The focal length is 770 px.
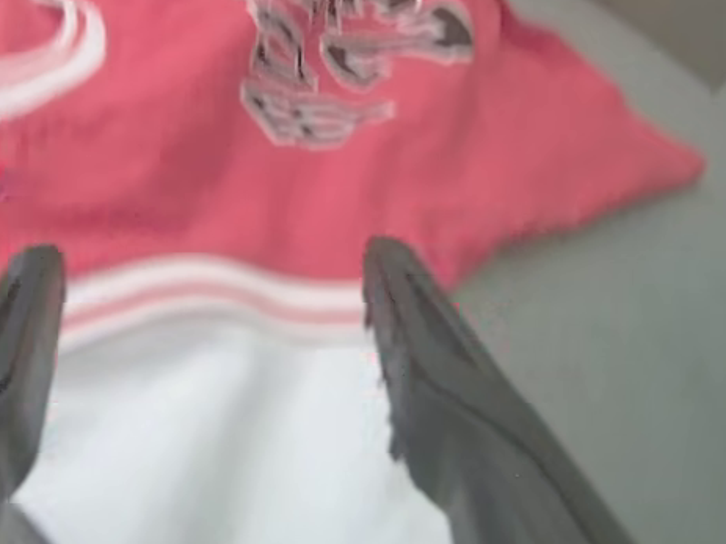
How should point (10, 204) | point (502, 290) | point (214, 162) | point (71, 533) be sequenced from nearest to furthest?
1. point (71, 533)
2. point (10, 204)
3. point (214, 162)
4. point (502, 290)

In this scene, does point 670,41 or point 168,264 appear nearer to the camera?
point 168,264

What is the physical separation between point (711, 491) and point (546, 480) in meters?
0.261

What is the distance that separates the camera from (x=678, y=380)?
331mm

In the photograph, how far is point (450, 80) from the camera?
33.7 centimetres

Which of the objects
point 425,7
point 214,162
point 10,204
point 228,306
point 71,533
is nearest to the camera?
point 71,533

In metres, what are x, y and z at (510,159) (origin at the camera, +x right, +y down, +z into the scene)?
(0.061, -0.048, 0.339)

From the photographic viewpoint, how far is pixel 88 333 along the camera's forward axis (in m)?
0.188

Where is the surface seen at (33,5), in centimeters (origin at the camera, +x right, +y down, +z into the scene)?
(-12.1, -9.9, 26.1)

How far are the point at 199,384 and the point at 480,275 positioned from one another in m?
0.143

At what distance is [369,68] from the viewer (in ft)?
1.104

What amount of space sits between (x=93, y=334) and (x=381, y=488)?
0.269 ft

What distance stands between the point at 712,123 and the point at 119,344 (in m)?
0.520

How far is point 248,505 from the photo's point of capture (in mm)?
185

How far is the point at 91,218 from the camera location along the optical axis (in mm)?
204

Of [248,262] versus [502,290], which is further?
[502,290]

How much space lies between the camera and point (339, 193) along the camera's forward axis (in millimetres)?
259

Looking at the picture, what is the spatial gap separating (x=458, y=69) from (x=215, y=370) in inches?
8.04

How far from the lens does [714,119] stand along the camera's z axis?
1.976ft

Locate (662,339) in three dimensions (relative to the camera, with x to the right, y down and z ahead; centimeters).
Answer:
(11.9, 2.6, 34.3)

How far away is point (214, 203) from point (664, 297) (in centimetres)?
22.0

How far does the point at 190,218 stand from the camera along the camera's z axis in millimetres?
226

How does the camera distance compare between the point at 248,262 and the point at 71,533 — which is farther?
the point at 248,262
